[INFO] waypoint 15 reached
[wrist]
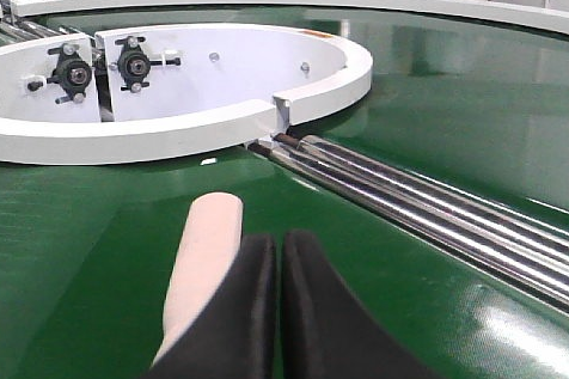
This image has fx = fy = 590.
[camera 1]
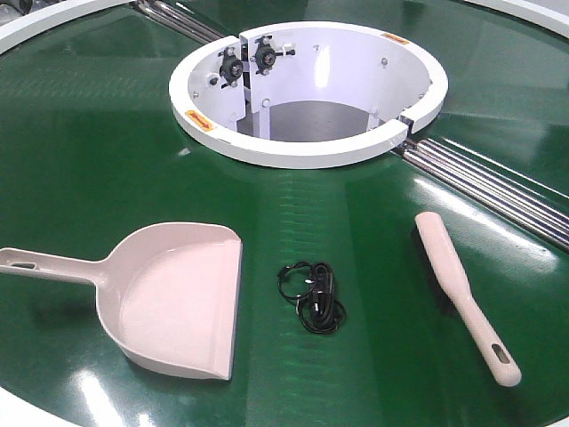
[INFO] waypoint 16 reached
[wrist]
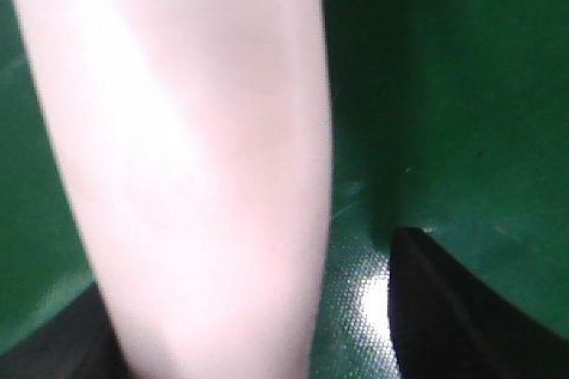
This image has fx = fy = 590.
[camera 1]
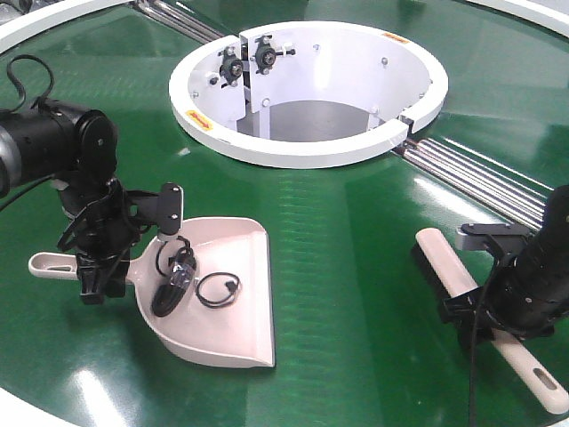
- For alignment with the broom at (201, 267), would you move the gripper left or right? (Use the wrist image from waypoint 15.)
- left
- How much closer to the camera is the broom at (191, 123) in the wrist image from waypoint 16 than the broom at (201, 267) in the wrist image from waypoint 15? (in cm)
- 26.7 centimeters
